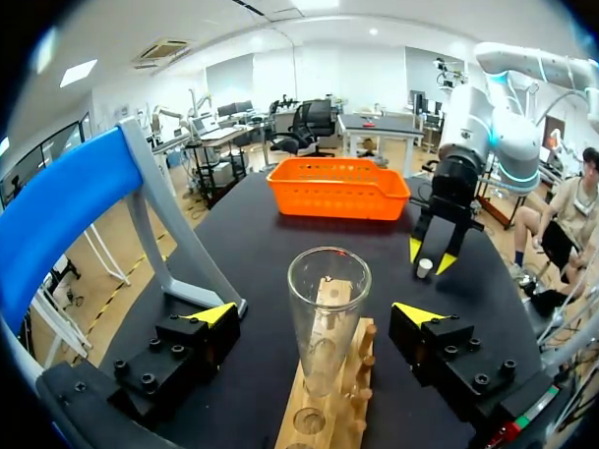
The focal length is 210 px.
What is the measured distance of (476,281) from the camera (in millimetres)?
251

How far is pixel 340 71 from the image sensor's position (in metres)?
3.847

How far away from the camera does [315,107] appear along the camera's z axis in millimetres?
2895

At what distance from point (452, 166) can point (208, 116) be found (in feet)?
7.804

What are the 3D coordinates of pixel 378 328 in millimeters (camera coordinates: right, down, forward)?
(98, 132, 227)

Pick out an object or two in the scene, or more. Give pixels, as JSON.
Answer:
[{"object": "wooden rack", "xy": [332, 412]}]

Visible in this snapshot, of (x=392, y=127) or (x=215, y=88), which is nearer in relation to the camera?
(x=392, y=127)

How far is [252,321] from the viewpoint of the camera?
0.834 ft

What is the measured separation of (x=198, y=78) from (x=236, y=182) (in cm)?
475.0

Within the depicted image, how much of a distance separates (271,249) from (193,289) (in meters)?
0.157

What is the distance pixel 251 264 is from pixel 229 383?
0.658 feet

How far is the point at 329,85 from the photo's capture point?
4117 mm

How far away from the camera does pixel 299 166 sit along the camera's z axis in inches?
20.62

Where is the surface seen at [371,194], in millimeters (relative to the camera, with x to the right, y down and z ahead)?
(135, -58, 375)

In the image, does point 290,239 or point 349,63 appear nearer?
point 290,239

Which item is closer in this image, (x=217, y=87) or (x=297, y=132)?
(x=297, y=132)

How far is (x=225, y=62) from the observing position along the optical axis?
4.188 metres

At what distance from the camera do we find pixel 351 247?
0.360 metres
